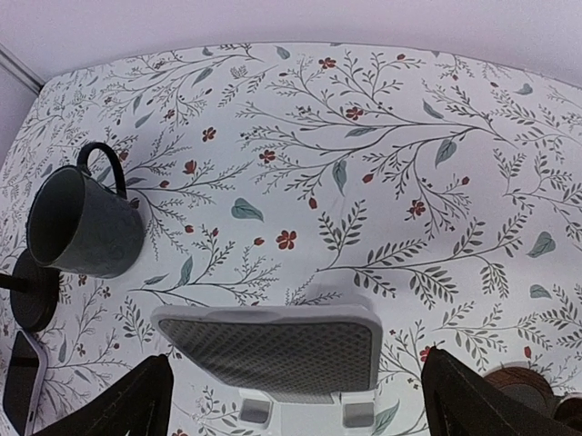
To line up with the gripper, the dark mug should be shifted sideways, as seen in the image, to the right.
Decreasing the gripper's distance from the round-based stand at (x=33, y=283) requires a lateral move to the left.
